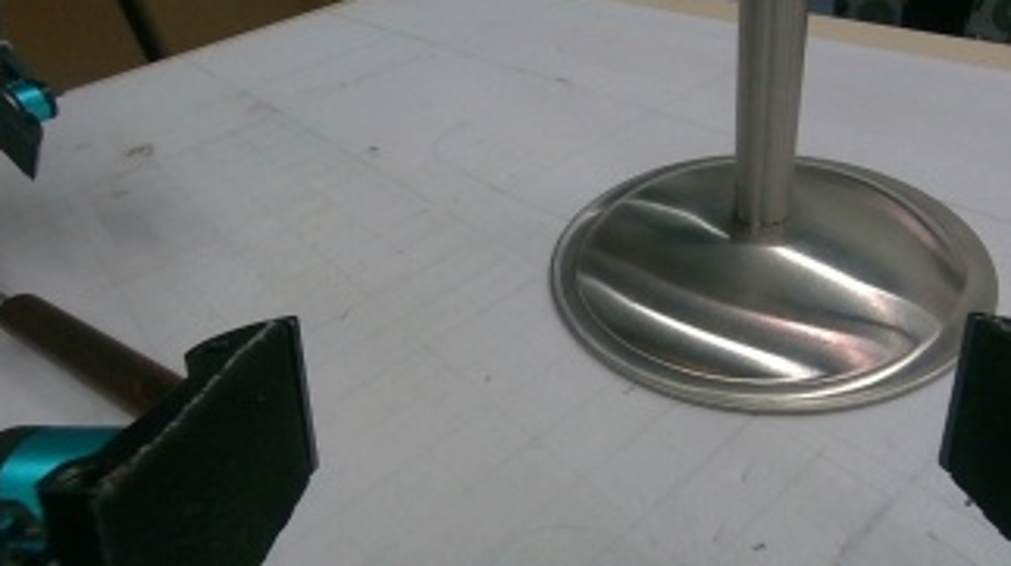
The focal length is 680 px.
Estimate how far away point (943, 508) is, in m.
0.159
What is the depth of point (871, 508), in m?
0.161
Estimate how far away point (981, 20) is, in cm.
154.5
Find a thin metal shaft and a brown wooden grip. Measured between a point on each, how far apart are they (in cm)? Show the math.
Thin metal shaft: pixel (780, 57), depth ≈ 20.0 cm
Brown wooden grip: pixel (95, 358), depth ≈ 22.8 cm
Gap across the image ≈ 23.9 cm
Depth gap = 22.8 − 20.0 = 2.8 cm
Straight-line distance = √(gap across the image² + depth gap²) = √(23.9² + 2.8²) = 24.1 cm
